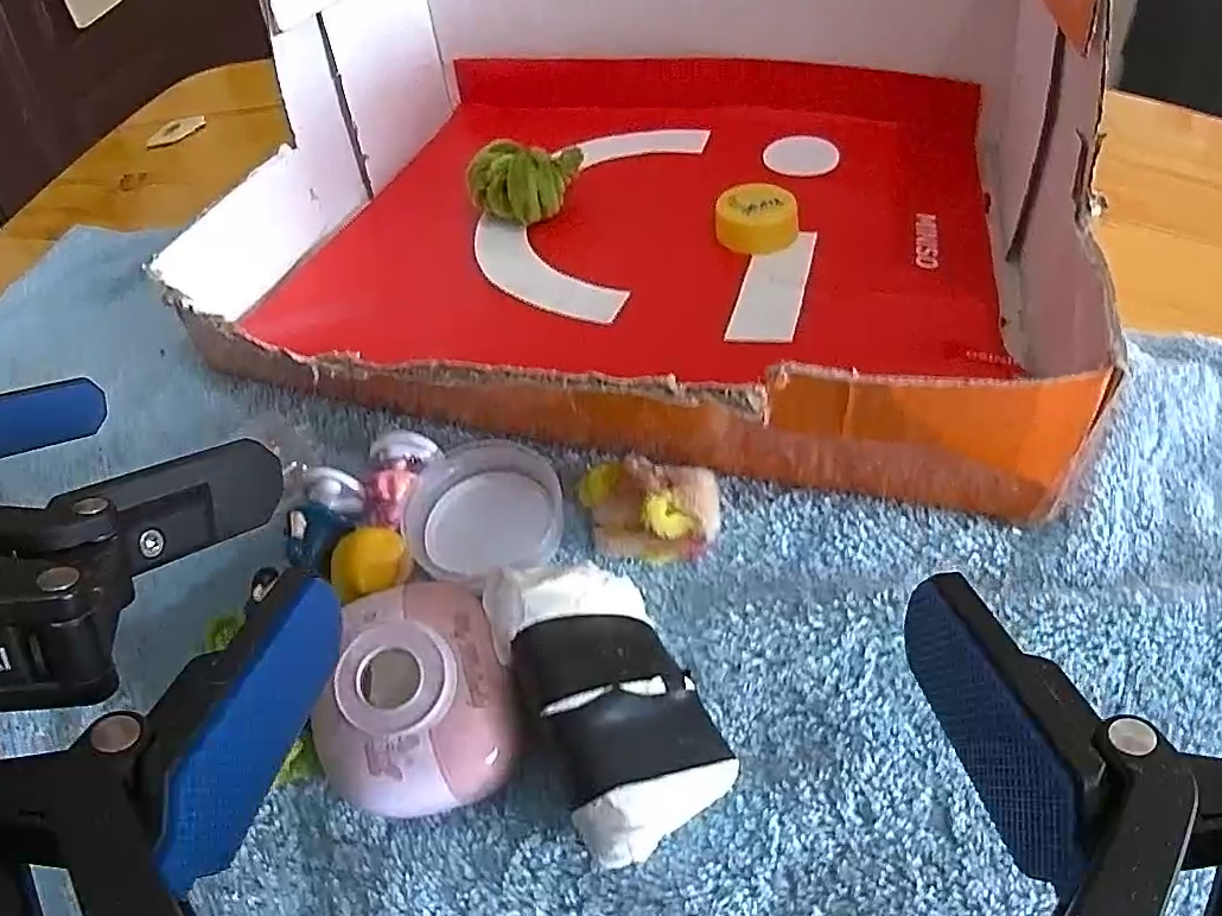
Operator: Looking at a see-through print of this image from behind, is the small yellow block at (370, 559) to the left or right of the small yellow-and-tan plush toy at (655, 509)?
Robot: right
Operator: Does moving the red liner at (902, 311) rightward, as the camera sees it, eat into the gap between it and the small yellow-and-tan plush toy at (655, 509)?
Robot: no
Operator: Suppose the image were accidentally flipped left-to-right. On which side of centre would the blue fleecy towel at (1159, 568) then be, left or right?
Robot: left
Operator: If a robot that mixes up left and right were told to grab the one on the right in this view, which of the central lens at (412, 717) or the red liner at (902, 311) would it grab?
Robot: the central lens
